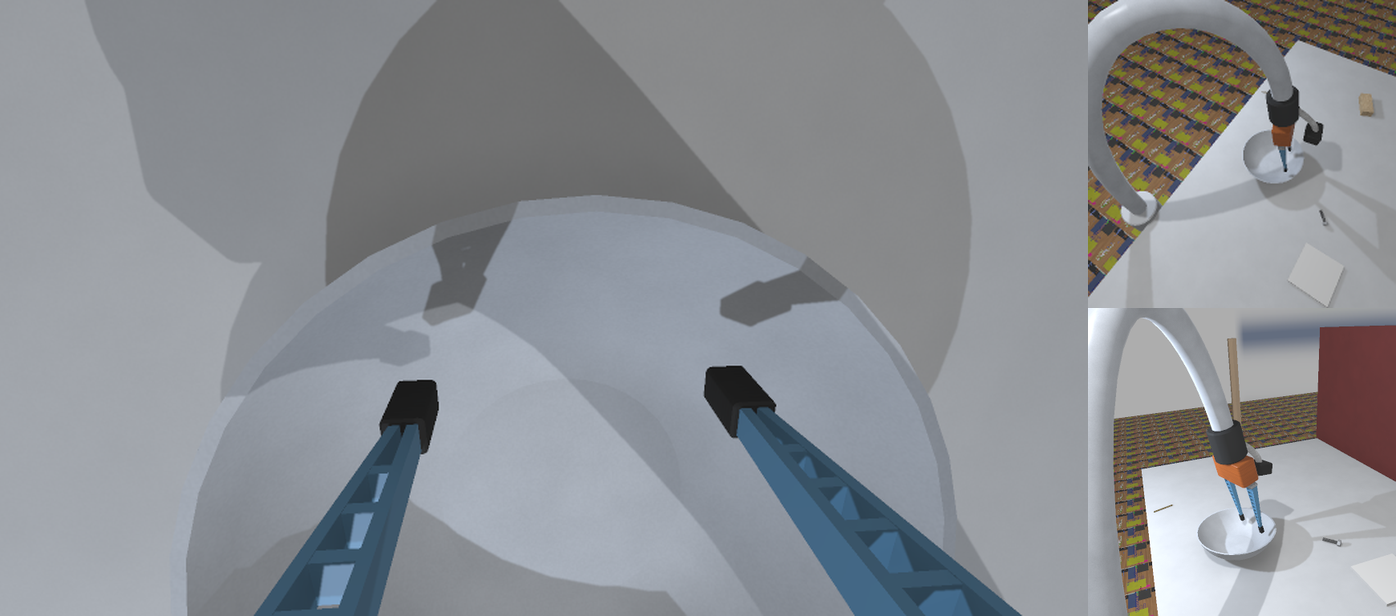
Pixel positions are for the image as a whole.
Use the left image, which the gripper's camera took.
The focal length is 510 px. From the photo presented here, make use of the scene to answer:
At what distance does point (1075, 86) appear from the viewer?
0.148 m

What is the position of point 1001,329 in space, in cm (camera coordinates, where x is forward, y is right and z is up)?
(15.9, 14.2, -0.7)

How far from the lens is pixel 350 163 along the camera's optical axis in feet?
0.440

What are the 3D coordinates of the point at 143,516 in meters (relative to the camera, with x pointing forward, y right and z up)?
(0.144, -0.112, -0.058)

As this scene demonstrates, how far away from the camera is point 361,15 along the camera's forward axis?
12.9cm

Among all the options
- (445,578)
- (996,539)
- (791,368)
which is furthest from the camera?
(996,539)

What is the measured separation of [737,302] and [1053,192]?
4.60 inches

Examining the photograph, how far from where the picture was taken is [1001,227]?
0.503 ft

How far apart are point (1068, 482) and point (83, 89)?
0.311 m

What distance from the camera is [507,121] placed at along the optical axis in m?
0.136

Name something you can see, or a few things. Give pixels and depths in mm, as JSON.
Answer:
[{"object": "bowl", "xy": [563, 420], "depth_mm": 146}]

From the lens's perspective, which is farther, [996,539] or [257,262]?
[996,539]

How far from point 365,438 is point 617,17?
12.7 centimetres

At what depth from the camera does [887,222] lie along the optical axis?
0.492 feet

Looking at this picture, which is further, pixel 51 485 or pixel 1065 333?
pixel 1065 333

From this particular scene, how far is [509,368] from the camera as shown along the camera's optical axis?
5.58 inches

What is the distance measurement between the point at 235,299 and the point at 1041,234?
234 mm

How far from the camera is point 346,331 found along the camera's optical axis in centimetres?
10.6
